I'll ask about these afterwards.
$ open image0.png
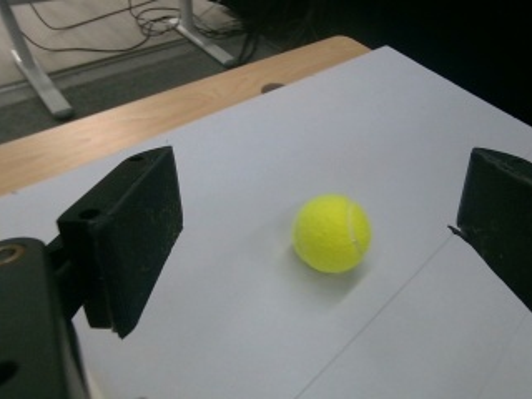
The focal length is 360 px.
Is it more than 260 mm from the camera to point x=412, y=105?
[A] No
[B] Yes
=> [B] Yes
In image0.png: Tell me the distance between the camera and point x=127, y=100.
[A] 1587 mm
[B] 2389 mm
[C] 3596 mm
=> [A] 1587 mm
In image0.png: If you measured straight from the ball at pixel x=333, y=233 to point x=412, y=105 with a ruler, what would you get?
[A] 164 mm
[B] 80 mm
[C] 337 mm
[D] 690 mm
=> [C] 337 mm
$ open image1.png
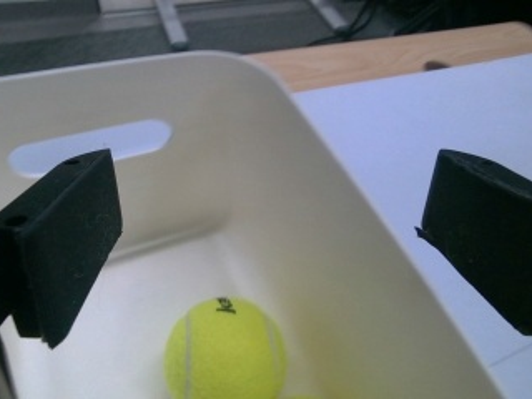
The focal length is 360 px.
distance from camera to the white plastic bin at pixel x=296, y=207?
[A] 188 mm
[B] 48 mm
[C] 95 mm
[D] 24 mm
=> [A] 188 mm
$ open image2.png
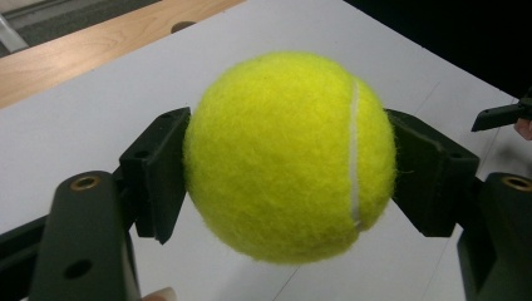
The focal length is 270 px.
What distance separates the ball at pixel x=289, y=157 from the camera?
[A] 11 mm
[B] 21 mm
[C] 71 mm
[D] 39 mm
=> [C] 71 mm
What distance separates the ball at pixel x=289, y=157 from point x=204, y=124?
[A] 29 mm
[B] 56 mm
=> [A] 29 mm
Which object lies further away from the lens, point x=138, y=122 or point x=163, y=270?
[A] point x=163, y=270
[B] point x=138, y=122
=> [B] point x=138, y=122
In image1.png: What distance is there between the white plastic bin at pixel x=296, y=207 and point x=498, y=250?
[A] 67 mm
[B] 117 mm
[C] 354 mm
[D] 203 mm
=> [B] 117 mm
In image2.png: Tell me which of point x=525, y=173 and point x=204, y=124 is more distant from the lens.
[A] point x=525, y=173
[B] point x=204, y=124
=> [A] point x=525, y=173
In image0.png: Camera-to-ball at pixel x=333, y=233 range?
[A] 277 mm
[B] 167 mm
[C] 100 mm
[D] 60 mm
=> [A] 277 mm
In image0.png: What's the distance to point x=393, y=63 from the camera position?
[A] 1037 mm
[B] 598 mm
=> [B] 598 mm
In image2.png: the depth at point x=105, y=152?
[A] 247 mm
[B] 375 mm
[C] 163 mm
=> [A] 247 mm
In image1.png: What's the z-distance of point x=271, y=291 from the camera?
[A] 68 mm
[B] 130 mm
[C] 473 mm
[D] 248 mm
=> [D] 248 mm
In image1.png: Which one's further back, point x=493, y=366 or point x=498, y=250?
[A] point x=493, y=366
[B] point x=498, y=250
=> [A] point x=493, y=366
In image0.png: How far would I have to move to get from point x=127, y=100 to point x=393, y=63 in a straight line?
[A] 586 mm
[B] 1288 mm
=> [B] 1288 mm
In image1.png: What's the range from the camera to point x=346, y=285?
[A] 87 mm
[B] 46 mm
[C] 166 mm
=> [C] 166 mm
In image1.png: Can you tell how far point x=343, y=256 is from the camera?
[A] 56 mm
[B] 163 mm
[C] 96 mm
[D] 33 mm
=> [B] 163 mm
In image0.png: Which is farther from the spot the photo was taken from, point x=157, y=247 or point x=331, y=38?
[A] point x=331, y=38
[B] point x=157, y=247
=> [A] point x=331, y=38
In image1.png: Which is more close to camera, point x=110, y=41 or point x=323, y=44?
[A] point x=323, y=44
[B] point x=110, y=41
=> [B] point x=110, y=41
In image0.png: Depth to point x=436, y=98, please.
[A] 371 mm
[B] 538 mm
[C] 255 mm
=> [B] 538 mm
